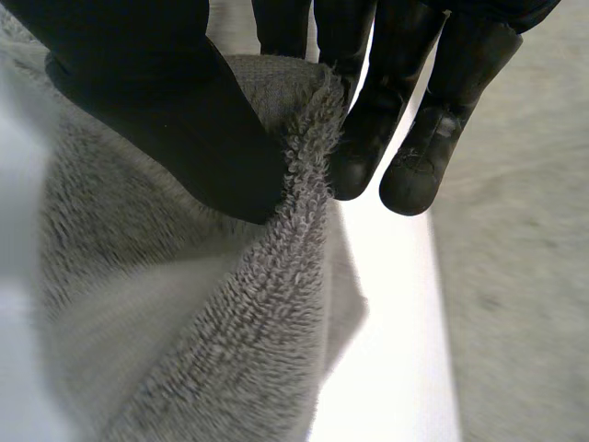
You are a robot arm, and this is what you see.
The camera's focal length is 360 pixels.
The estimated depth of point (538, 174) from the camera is 56.2 cm.
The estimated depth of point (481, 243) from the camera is 58.6 cm.
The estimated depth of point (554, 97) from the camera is 57.6 cm.
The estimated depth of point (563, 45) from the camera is 58.7 cm.
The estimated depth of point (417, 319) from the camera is 47.4 cm.
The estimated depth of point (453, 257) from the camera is 60.6 cm.
